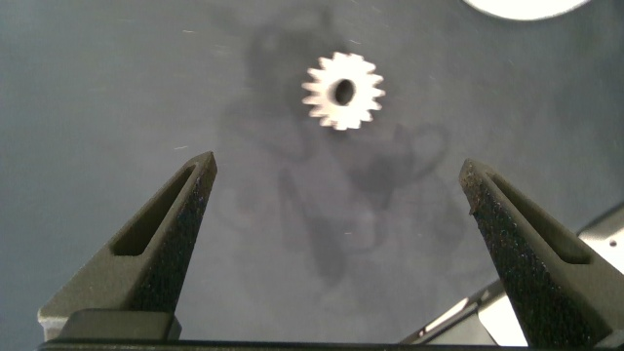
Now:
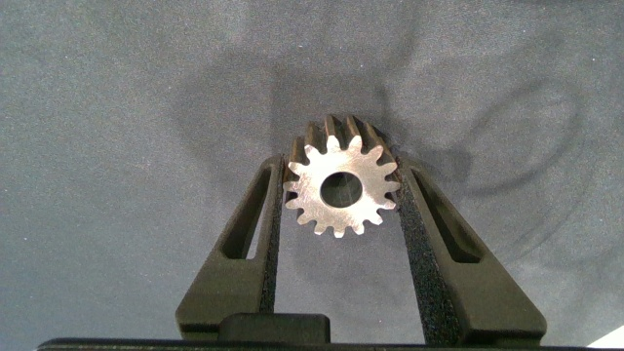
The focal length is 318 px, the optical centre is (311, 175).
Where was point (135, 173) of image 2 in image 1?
[210, 56]
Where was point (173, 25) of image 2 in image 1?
out of view
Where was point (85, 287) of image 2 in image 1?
[123, 146]
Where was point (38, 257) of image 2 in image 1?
[97, 109]
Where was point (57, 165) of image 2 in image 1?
[154, 33]
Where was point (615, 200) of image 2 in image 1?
[514, 166]
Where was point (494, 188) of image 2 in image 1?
[446, 137]
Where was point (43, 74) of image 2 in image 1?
out of view
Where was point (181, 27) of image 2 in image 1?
out of view
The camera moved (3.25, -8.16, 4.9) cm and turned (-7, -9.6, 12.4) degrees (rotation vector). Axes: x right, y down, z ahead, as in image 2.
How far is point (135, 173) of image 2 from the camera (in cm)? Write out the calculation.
Same point in image 1: (210, 56)
Lens distortion: small
With the camera's turn undone = (210, 56) rotated by (7, 9.6, -12.4) degrees = (235, 36)
Disparity in y = 36 - 173 = -137 px
Pixels from centre = 36 - 175 = -139 px
Depth = (focal length × move down - pixels from centre × move ahead) / disparity = (318 × (-8.16) - (-139) × 4.9) / (-137) = (-2594.88 - (-681.1)) / (-137) = -1913.78 / (-137) = 14.0 cm
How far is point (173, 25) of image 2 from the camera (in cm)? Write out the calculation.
Same point in image 1: out of view, so can't triangulate
Depth ≈ 11.2 cm
